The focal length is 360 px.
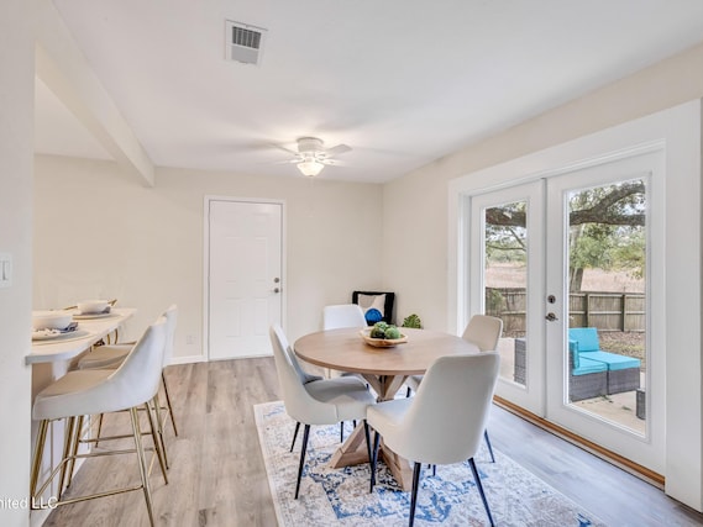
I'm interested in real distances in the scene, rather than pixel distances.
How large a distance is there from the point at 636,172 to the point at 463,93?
3.73 feet

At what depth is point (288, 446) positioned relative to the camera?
240cm

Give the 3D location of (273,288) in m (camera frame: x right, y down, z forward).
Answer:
(-1.01, 0.32, 4.67)

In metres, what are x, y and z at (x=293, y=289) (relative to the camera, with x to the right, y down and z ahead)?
(-0.77, 0.34, 4.77)

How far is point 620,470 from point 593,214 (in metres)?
1.58

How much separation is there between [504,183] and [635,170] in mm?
951

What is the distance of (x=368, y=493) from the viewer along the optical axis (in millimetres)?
1919

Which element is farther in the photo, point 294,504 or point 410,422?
point 294,504

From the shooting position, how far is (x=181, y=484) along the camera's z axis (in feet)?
6.50

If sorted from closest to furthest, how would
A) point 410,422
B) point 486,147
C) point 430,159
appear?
point 410,422, point 486,147, point 430,159

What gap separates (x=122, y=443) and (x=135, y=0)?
8.44 ft

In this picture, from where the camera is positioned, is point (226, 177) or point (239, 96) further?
point (226, 177)

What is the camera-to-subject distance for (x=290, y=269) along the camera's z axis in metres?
4.75

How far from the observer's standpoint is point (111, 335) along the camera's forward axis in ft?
11.0

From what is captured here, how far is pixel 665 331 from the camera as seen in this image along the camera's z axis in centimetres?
200

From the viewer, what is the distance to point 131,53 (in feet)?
6.33

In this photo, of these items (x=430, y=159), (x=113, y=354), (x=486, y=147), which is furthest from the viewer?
(x=430, y=159)

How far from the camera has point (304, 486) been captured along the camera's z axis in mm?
1964

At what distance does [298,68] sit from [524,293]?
2385mm

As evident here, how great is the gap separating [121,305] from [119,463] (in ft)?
7.49

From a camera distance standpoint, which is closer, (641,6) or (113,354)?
(641,6)

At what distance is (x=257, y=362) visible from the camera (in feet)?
14.4

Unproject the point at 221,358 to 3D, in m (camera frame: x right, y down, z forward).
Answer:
(-1.60, 1.17, 4.43)
